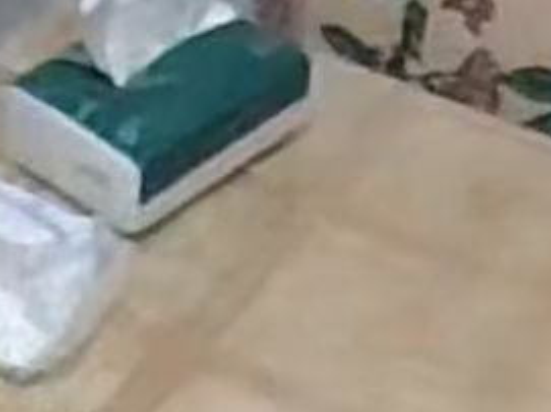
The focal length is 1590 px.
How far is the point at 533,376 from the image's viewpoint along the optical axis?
0.636m

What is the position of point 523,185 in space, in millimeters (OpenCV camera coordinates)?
(119, -10, 771)

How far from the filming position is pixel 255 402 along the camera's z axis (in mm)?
631

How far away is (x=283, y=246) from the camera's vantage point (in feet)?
2.340

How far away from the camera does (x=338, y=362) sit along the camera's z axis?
0.645 metres

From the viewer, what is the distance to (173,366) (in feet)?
2.130

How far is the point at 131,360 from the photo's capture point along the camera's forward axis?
25.65 inches

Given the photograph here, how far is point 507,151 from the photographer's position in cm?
79.3

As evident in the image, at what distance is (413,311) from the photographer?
2.196 ft

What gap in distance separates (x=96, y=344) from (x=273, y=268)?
0.296 ft

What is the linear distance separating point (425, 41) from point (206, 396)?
0.554 meters

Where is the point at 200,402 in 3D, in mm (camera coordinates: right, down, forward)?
(-30, 79, 634)

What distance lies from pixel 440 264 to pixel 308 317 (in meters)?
0.070

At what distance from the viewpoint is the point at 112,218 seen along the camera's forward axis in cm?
69.6

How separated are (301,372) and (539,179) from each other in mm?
194

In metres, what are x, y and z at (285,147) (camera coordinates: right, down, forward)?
(0.005, -0.028, 0.753)
